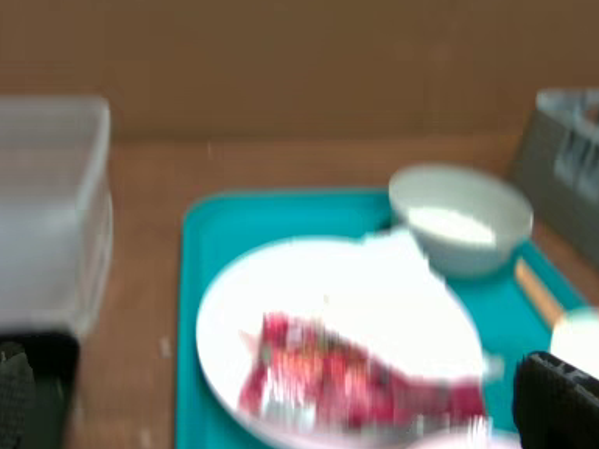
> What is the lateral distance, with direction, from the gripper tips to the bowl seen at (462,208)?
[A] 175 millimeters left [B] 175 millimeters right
[B] 175 millimeters right
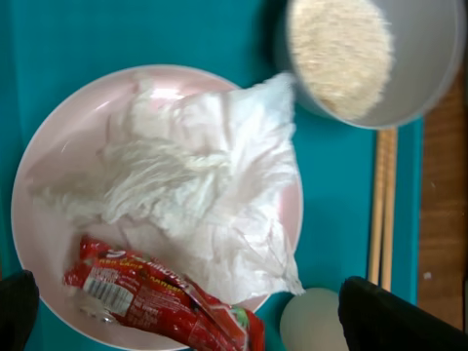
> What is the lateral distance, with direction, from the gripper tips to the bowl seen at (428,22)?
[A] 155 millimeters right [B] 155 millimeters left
[A] 155 millimeters right
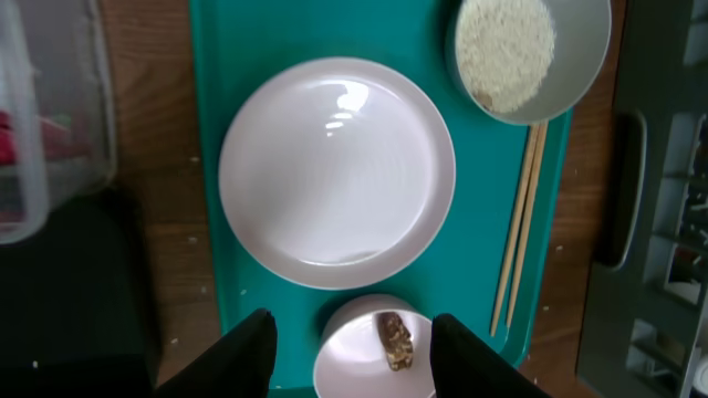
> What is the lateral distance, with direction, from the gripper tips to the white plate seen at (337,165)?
14 millimeters left.
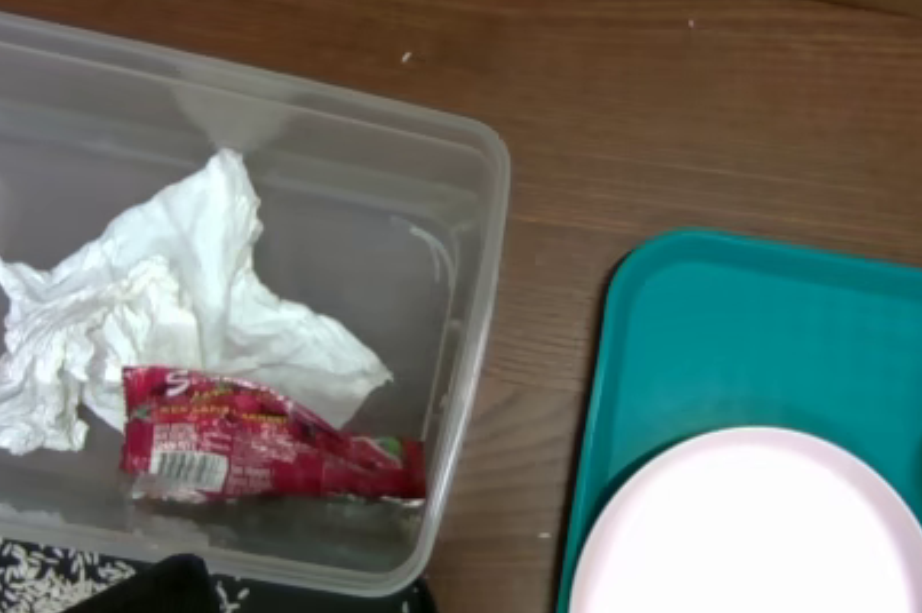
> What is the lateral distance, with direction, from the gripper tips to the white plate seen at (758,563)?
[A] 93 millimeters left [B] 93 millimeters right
[B] 93 millimeters right
